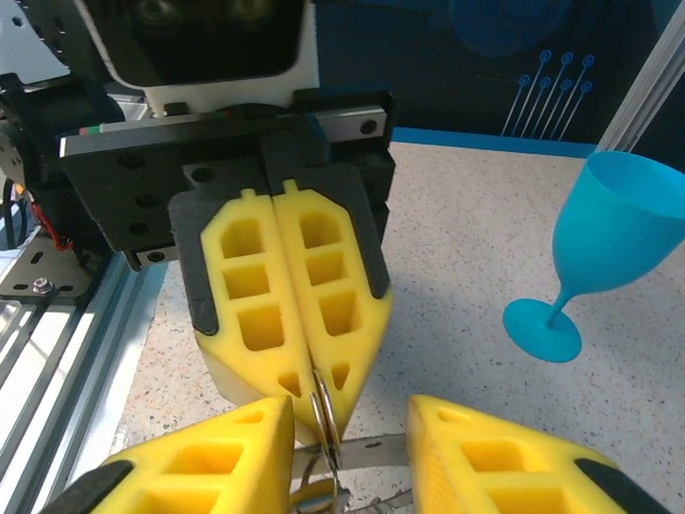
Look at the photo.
**What is the distance that the fingertips are from the blue goblet at column 622, row 216? Reply in plain English.**
Something like 25.7 cm.

